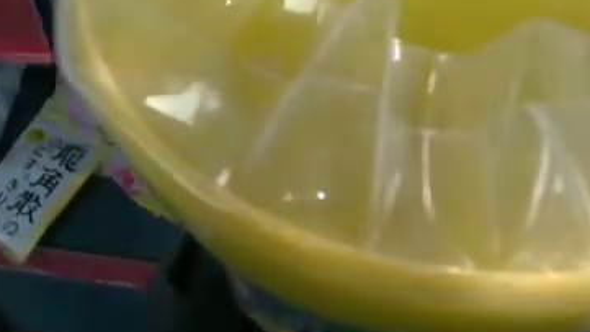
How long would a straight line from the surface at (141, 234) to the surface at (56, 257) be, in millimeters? Looks like 104 mm.
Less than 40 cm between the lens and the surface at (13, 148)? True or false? False
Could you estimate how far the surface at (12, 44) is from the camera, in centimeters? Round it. 24 cm or so.
